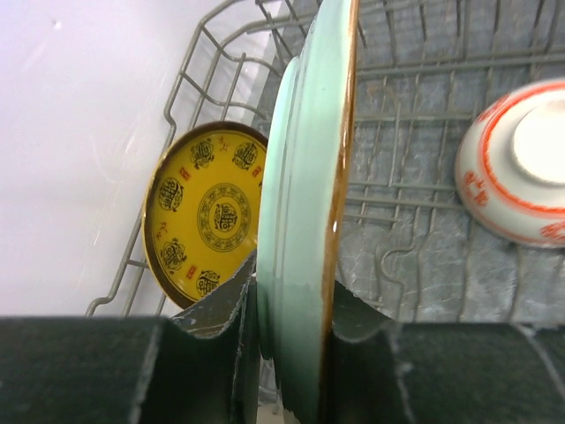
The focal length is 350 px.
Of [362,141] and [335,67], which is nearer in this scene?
[335,67]

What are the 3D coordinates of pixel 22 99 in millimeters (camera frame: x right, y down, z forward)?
(-185, -79, 239)

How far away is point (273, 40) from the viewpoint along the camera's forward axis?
16.18 inches

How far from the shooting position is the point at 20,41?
0.769 ft

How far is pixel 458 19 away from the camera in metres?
0.322

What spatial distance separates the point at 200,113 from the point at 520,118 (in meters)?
0.283

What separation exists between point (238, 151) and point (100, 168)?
12.0 cm

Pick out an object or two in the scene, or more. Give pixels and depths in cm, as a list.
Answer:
- small yellow patterned plate (207, 212): 26.6 cm

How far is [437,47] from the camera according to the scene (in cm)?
32.8

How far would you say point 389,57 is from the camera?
1.142 feet

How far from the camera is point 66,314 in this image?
277mm

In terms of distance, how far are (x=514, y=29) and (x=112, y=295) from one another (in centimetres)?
42.0

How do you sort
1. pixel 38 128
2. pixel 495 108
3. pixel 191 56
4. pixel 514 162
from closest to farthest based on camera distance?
pixel 514 162 < pixel 495 108 < pixel 38 128 < pixel 191 56

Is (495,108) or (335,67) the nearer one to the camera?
(335,67)

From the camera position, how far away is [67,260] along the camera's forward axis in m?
0.275

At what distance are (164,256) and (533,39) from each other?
0.346m

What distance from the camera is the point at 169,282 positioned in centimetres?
23.6

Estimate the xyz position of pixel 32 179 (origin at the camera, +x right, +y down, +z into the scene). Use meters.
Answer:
(-0.186, -0.024, 0.249)
